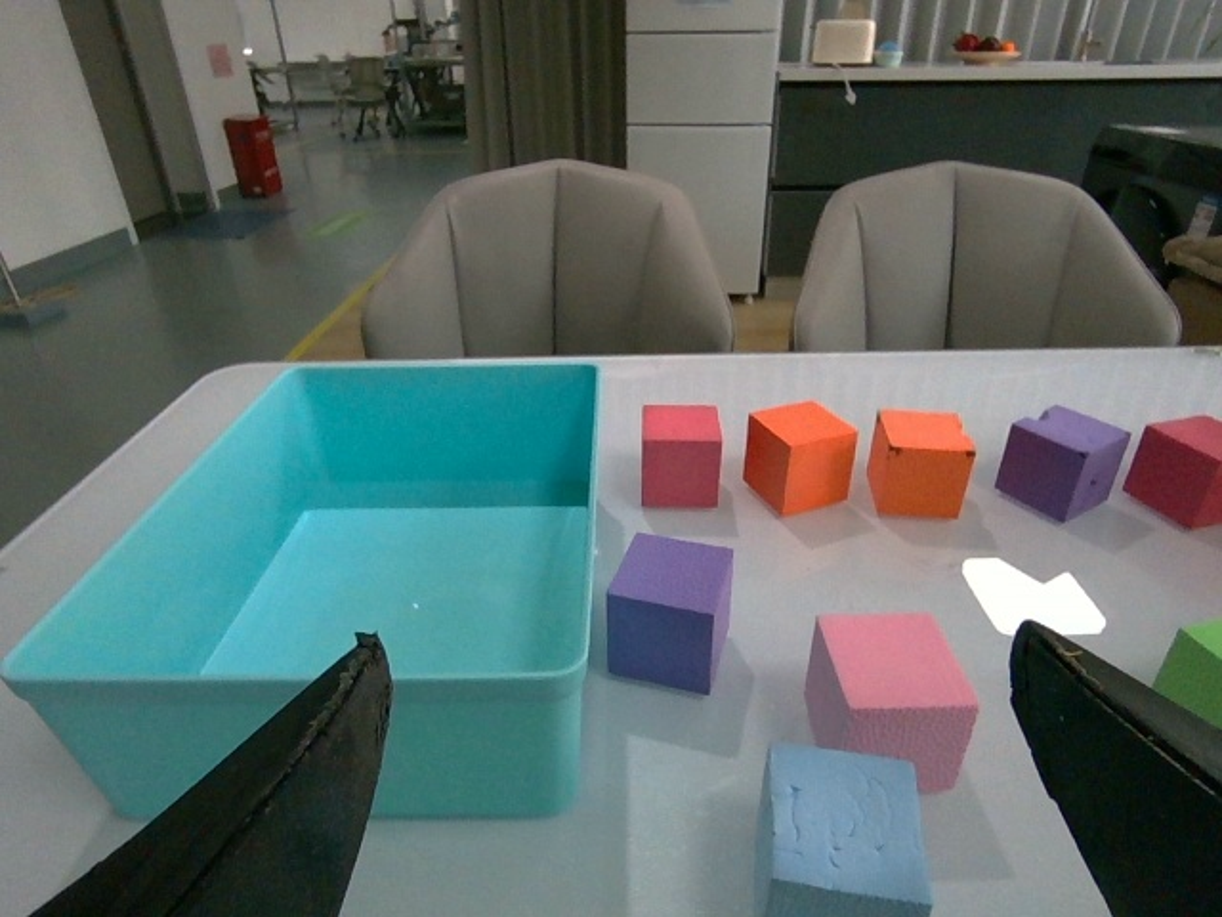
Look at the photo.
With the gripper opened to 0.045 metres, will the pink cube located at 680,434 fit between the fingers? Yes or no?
No.
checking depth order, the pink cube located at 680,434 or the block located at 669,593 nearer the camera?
block
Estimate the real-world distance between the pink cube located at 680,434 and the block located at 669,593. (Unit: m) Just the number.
0.186
